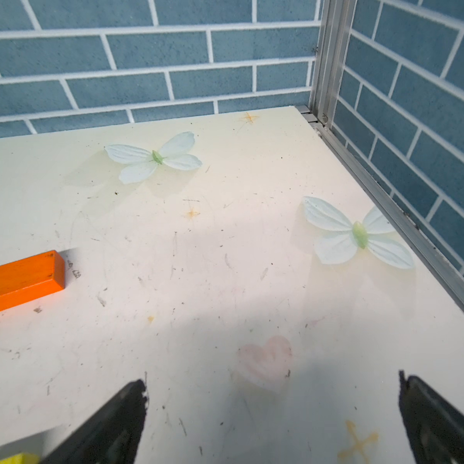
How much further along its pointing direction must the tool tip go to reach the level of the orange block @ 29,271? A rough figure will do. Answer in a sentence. That'd be 9 cm.
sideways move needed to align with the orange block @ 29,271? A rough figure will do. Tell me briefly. Something like 17 cm left.
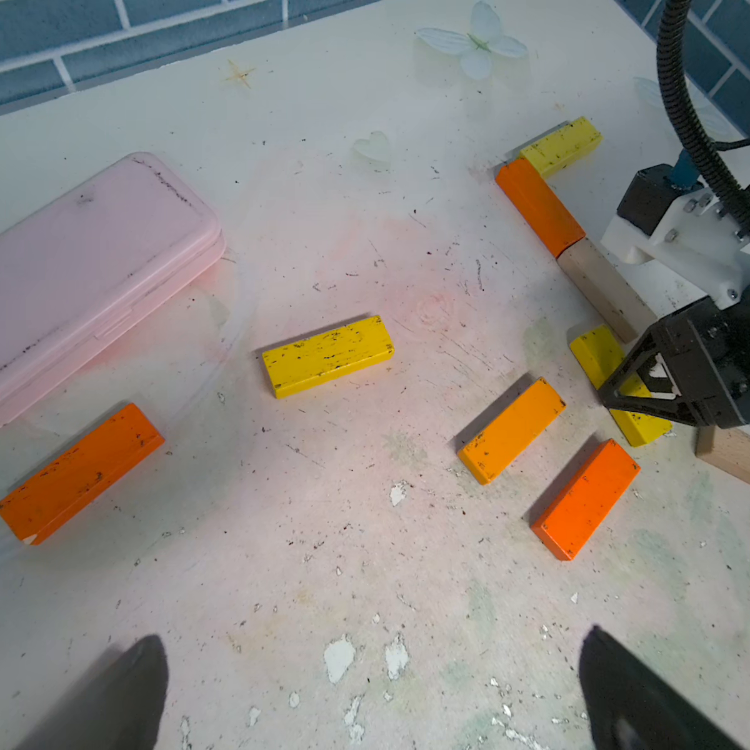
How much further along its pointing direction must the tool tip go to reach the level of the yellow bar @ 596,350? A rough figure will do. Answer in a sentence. That'd be 25 cm.
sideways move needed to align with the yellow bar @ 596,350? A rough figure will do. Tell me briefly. Something like 17 cm right.
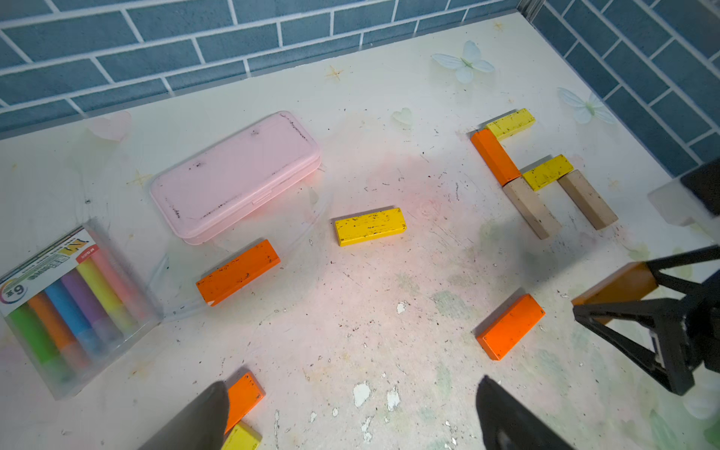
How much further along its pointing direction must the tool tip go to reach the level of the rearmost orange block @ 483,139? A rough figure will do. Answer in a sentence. That'd be 35 cm.
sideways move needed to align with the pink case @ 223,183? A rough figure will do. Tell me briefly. Something like 15 cm left.
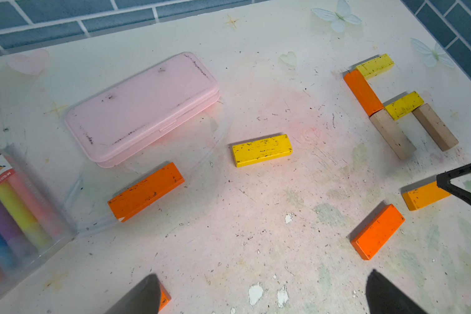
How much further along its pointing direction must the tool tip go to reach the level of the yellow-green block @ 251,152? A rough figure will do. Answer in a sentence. That'd be 22 cm.
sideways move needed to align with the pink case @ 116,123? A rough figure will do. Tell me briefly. Something like 19 cm left.
